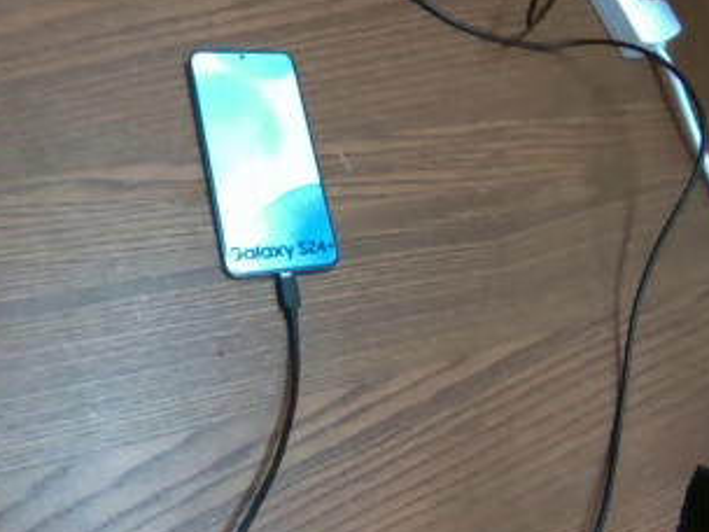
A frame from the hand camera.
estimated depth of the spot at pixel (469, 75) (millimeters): 595
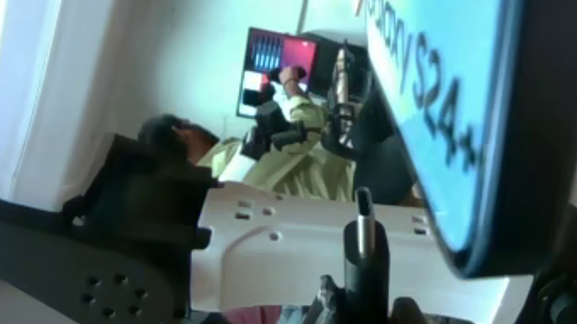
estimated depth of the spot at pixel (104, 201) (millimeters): 324
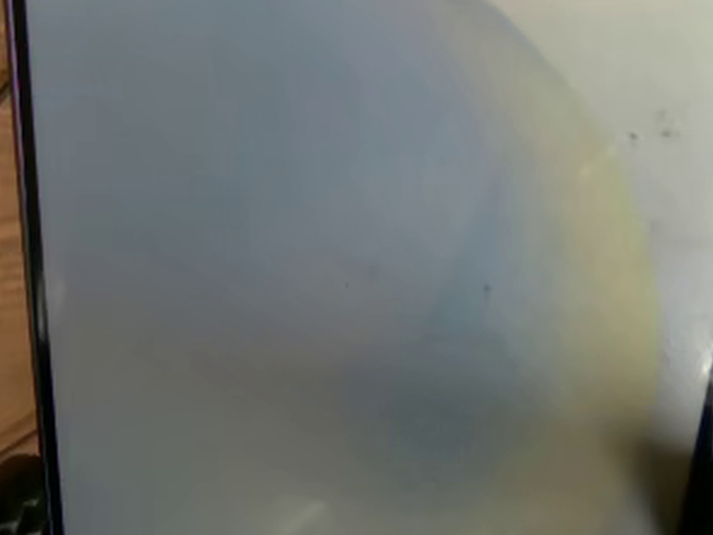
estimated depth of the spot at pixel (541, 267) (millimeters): 83
